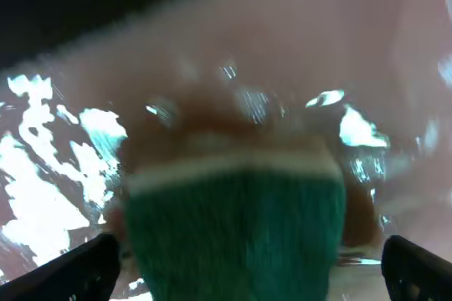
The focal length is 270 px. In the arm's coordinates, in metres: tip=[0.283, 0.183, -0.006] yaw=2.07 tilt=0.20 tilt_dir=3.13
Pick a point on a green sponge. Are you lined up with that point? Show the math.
Green sponge: at (237, 226)
Where the gripper would land: (248, 247)
Error right in the picture ≈ -0.005 m
Error up in the picture ≈ 0.016 m
Picture right, in the arm's axes = (cos(yaw), sin(yaw)) = (cos(2.07), sin(2.07)) = (-0.479, 0.878)
Picture up, in the arm's axes = (-sin(yaw), cos(yaw)) = (-0.878, -0.479)
Move = error right × picture right + error up × picture up = -0.005 × (-0.479, 0.878) + 0.016 × (-0.878, -0.479) = (-0.012, -0.012) m
Target = tip + move = (0.283, 0.183) + (-0.012, -0.012) = (0.271, 0.171) m
Distance to move = √((-0.012)² + (-0.012)²) = 0.017 m
Lined up (within 0.02 m)? 0.017 < 0.02, so yes
